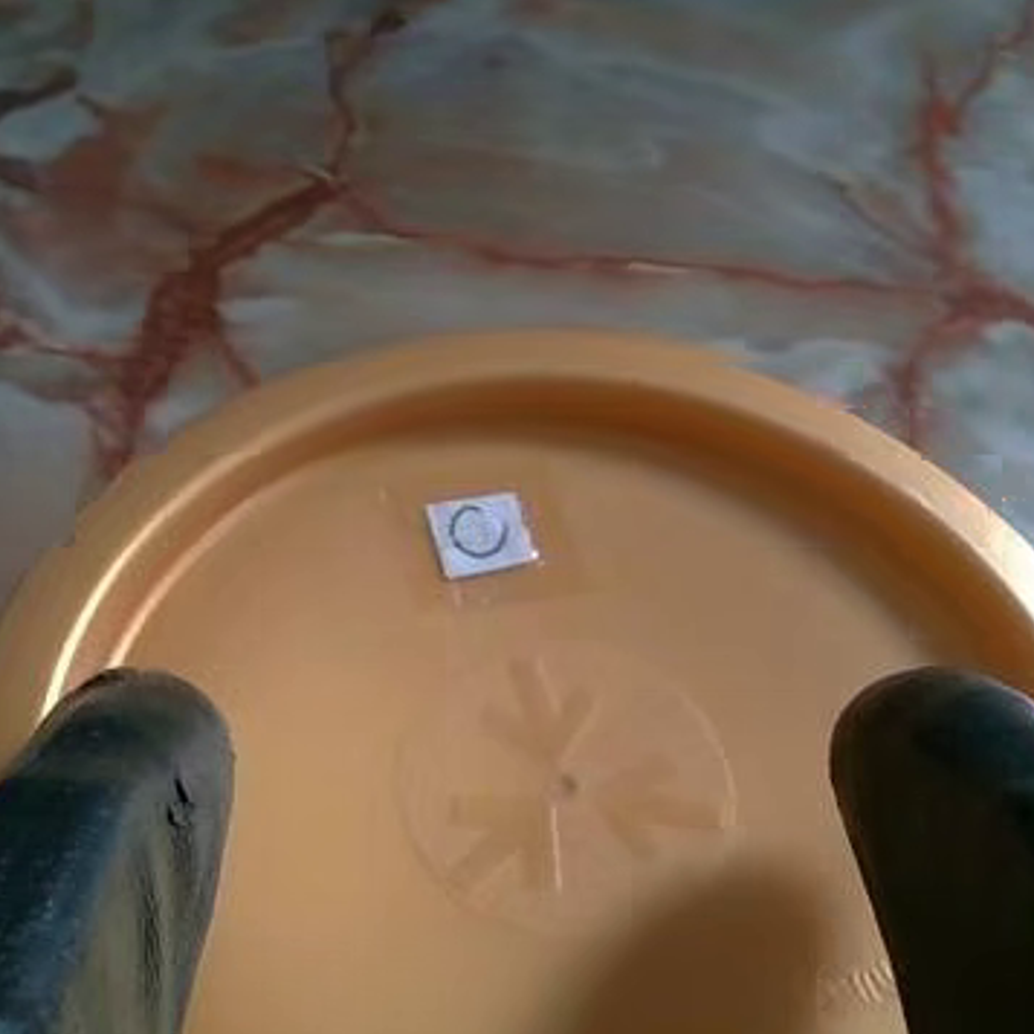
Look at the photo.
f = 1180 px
- farther of the small white sticker at <482, 537> and the plate at <534, 858>: The small white sticker
- width of the small white sticker at <482, 537> in scene: 1.2 cm
- straight-line distance the plate at <534, 858> to the small white sticker at <482, 537>: 4.3 cm
